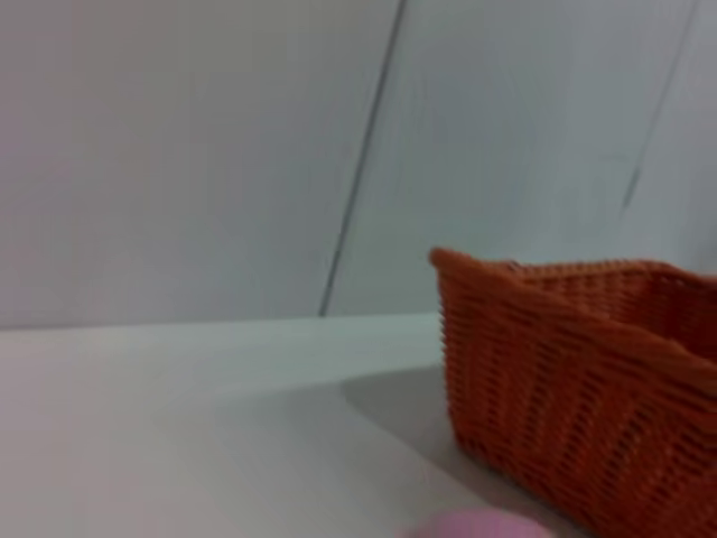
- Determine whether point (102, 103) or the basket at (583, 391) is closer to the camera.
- The basket at (583, 391).
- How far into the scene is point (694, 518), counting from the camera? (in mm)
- ~332 millimeters.
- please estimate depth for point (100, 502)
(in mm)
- ~314 millimeters.
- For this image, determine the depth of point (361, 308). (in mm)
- ~614 millimeters.
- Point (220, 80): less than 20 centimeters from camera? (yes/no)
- No.
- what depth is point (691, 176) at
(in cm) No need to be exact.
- ~82 centimeters.
